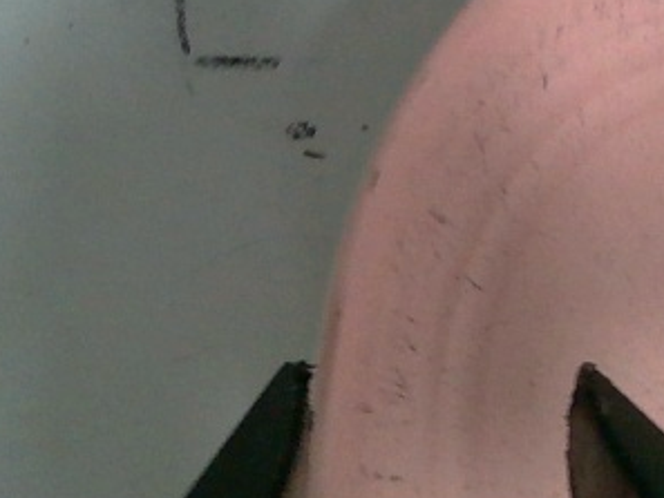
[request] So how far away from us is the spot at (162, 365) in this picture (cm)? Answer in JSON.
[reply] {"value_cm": 16.5}
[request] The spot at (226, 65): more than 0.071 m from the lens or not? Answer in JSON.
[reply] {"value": true}
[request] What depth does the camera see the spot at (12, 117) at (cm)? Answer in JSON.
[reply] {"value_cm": 16.5}
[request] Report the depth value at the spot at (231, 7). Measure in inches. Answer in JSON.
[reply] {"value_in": 7.0}
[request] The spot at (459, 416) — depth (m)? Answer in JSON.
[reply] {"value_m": 0.164}
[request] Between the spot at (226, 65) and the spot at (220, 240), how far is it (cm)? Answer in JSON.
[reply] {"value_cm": 3.5}
